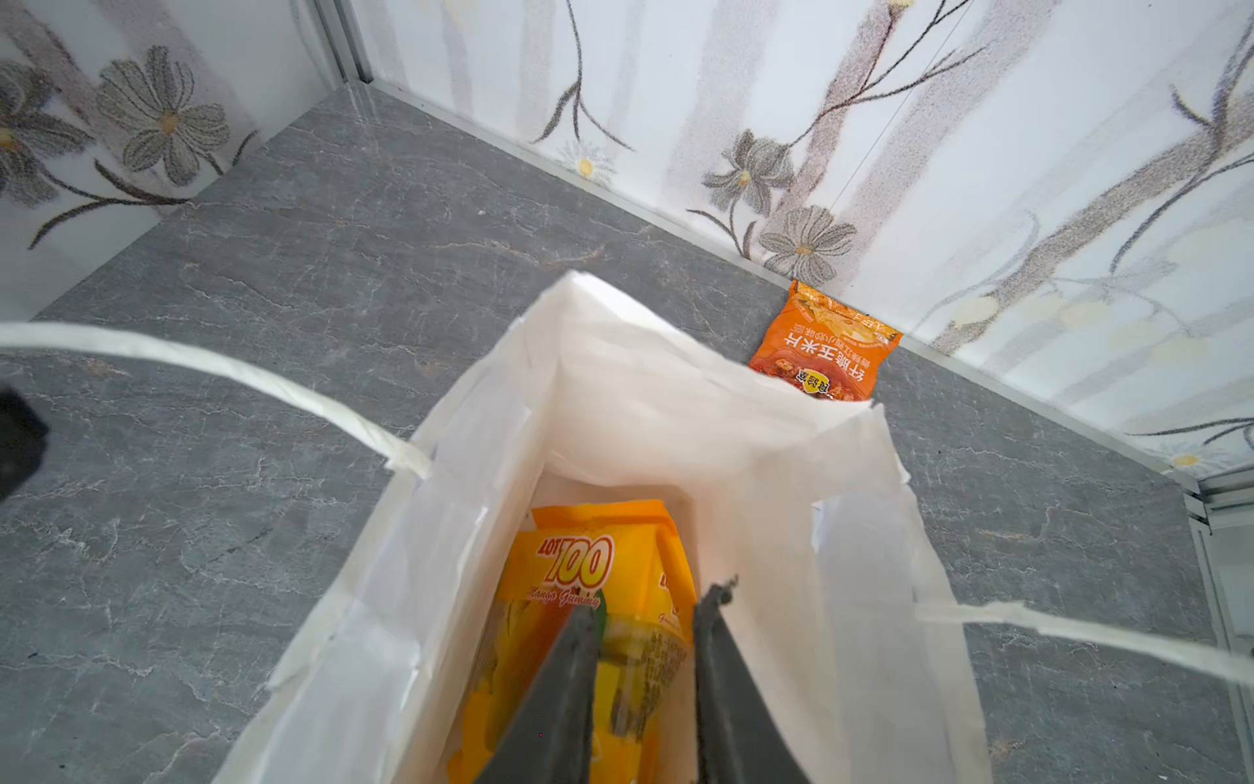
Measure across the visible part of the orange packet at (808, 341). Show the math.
Real size ≈ 11.8 cm
Opposite edges: (772, 323), (876, 375)
Size in the image = √((876 − 772)² + (375 − 323)²) = 116 px
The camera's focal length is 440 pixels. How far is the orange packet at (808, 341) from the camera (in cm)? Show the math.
Distance from the camera = focal length × real size / size in the image = 440 × 11.8 / 116 = 44.8 cm
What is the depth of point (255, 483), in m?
0.336
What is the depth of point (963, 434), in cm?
49.6
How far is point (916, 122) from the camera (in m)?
0.400
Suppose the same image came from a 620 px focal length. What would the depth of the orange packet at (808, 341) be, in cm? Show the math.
Distance from the camera = focal length × real size / size in the image = 620 × 11.8 / 116 = 63.1 cm
